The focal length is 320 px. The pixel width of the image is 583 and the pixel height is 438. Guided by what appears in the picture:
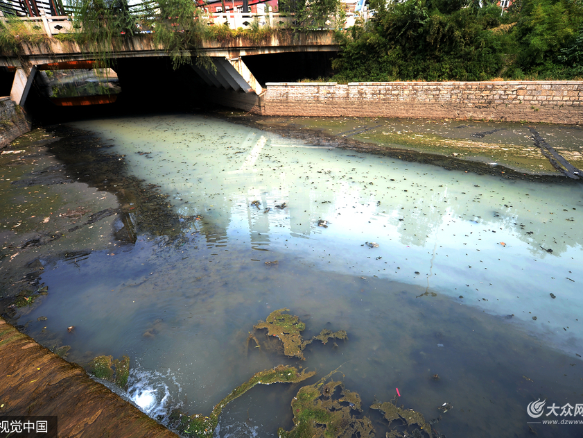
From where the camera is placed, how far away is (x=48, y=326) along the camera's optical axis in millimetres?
3618

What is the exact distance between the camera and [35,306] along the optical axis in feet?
12.9

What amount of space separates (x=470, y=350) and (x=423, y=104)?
11.0m

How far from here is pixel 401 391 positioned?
2.76 meters

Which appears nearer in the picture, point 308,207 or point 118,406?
point 118,406

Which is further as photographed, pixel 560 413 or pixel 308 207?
pixel 308 207

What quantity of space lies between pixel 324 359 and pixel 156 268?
105 inches

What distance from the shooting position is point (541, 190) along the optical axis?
242 inches

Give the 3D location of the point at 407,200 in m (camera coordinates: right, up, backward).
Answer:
(2.19, 0.35, -6.01)

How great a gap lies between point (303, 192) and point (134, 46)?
34.8ft

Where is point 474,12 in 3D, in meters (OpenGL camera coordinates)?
(7.26, 8.19, -12.59)

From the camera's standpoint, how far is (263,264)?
14.9 feet

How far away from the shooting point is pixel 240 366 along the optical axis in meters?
3.07

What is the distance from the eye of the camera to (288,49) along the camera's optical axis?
45.7ft

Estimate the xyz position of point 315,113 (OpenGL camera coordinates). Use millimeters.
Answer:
(1005, 4441, -13599)

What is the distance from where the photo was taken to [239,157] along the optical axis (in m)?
8.86

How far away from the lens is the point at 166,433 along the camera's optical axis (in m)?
2.11

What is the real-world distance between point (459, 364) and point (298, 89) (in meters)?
12.6

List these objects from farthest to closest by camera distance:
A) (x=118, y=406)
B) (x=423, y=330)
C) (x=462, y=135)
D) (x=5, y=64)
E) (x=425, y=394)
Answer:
(x=5, y=64) → (x=462, y=135) → (x=423, y=330) → (x=425, y=394) → (x=118, y=406)

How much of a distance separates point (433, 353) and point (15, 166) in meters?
10.5

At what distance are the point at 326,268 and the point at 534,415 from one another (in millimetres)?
2529

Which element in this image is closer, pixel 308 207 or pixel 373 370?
pixel 373 370

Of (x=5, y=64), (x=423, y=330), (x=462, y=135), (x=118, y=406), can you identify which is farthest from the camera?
(x=5, y=64)
